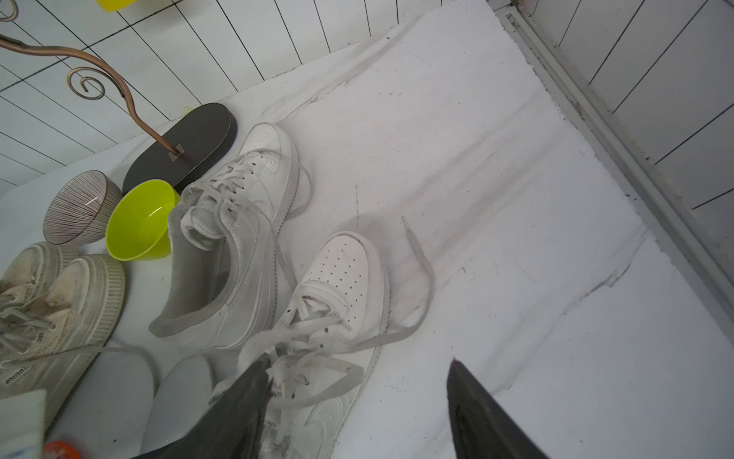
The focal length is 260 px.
Q1. The white sneaker at (228, 217) — left of the gripper or not?
A1. yes

Q2. Distance, please: fingertips to the white laced shoe at (322, 343).
A2. 0.139 meters

Q3. Is the beige sneaker at (67, 319) left or right of the gripper, and by how much?
A3. 0.369 meters to the left

